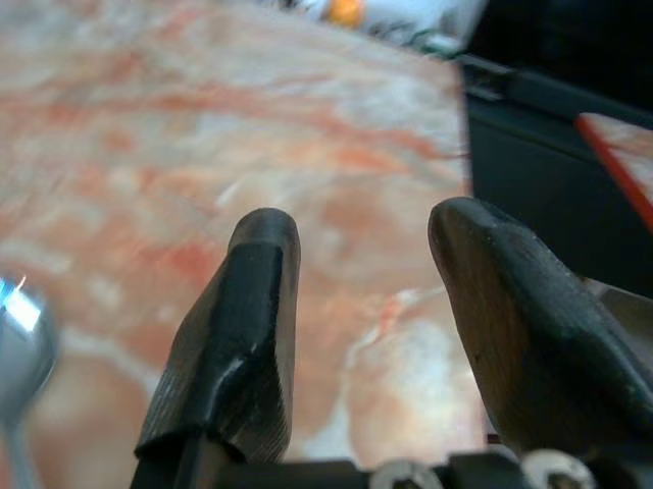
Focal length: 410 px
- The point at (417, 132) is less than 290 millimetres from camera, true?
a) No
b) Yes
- a)
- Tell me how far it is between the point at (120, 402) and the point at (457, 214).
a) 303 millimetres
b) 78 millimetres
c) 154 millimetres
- c)
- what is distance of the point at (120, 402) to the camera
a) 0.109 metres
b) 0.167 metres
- b)
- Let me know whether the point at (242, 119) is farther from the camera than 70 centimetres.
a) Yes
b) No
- b)
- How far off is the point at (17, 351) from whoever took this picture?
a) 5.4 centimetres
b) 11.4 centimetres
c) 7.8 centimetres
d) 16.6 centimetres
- d)
